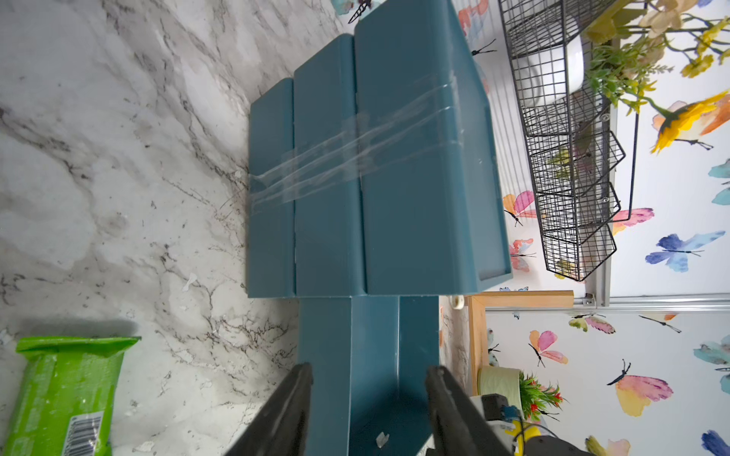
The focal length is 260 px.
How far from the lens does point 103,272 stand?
18.1 centimetres

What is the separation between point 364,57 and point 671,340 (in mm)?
1021

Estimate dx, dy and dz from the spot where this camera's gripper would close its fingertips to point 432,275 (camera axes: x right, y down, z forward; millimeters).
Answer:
(37, -27, 54)

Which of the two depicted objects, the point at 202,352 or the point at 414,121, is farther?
the point at 202,352

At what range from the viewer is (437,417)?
0.082 metres

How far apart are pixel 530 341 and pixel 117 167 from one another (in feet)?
3.445

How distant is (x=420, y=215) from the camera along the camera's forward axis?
157 millimetres

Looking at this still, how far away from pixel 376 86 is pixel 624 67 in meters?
0.391

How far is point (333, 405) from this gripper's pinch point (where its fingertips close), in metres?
0.112

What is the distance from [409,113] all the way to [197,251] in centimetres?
21.3

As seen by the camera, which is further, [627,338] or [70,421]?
[627,338]

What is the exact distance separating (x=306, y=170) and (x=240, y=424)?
0.755 feet

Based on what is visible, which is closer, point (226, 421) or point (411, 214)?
point (411, 214)

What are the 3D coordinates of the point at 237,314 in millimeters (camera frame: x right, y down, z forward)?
(-130, 76, 253)

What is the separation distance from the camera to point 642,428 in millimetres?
606

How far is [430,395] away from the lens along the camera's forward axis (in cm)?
9.1

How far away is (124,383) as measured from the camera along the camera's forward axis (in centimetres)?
18.2

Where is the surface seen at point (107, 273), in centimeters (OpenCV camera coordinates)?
(-18.7, 2.7, 18.3)

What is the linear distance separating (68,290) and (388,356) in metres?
0.296

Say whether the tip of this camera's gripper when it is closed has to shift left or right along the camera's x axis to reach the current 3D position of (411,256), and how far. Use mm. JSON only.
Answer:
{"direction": "right", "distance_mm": 26}

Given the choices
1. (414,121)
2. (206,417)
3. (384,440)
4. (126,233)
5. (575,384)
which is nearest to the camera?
(414,121)

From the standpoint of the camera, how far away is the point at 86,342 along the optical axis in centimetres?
15.8

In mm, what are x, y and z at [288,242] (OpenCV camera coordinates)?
(-70, 8, 225)

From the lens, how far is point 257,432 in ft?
0.205

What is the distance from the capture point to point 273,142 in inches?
9.84

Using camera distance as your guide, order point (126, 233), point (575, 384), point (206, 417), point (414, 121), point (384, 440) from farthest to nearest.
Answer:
point (575, 384), point (384, 440), point (206, 417), point (126, 233), point (414, 121)

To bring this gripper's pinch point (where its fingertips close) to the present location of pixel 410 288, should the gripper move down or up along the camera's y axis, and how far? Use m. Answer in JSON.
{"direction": "up", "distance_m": 0.019}
